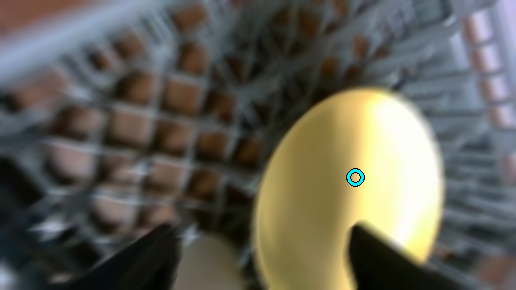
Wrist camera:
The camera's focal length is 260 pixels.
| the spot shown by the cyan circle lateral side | right |
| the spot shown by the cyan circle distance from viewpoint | 23 cm |
